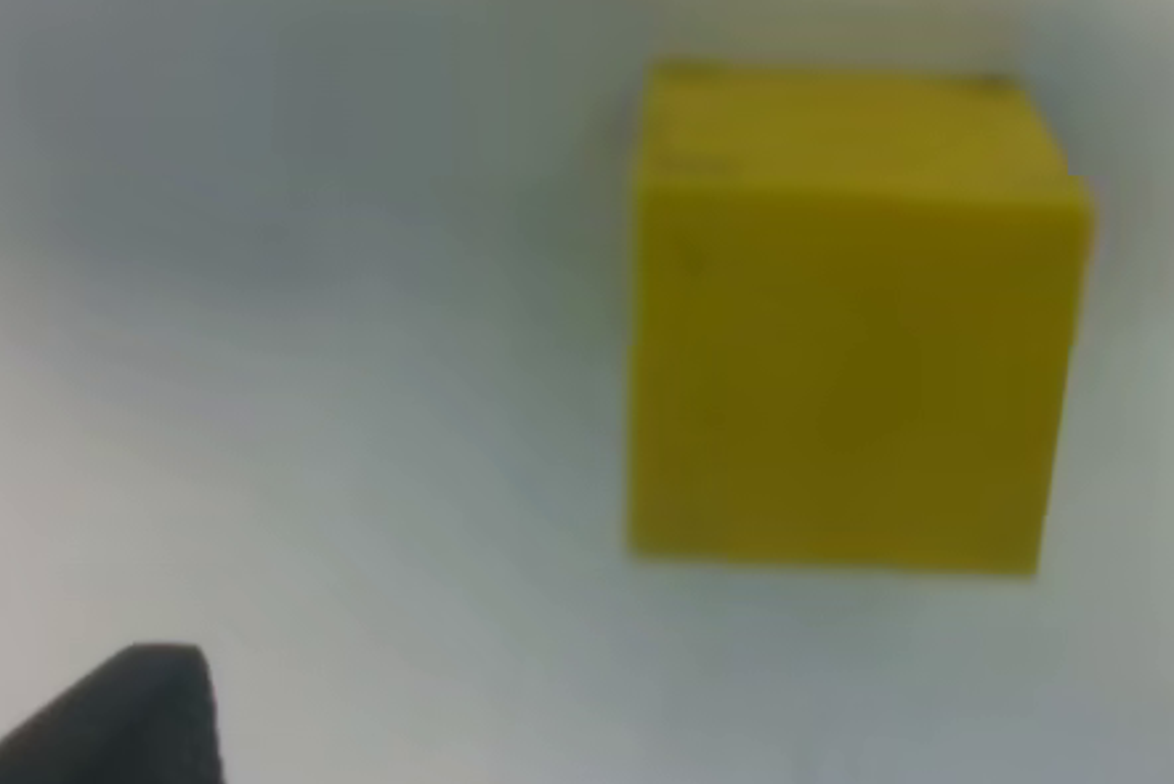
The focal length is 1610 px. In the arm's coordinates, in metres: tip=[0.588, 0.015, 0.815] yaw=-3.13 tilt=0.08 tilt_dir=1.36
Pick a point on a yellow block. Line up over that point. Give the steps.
Yellow block: pixel (848, 314)
Where the gripper would land: (782, 522)
Error right in the picture ≈ 0.005 m
Error up in the picture ≈ 0.021 m
Picture right, in the arm's axes = (cos(yaw), sin(yaw)) = (cos(-3.13), sin(-3.13)) = (-1.000, -0.012)
Picture up, in the arm's axes = (-sin(yaw), cos(yaw)) = (0.012, -1.000)
Move = error right × picture right + error up × picture up = 0.005 × (-1.000, -0.012) + 0.021 × (0.012, -1.000) = (-0.005, -0.021) m
New position = tip + move = (0.588, 0.015) + (-0.005, -0.021) = (0.583, -0.006) m
Distance to move = √((-0.005)² + (-0.021)²) = 0.022 m
Lined up to begin with (within 0.02 m)? 0.022 ≥ 0.02, so no
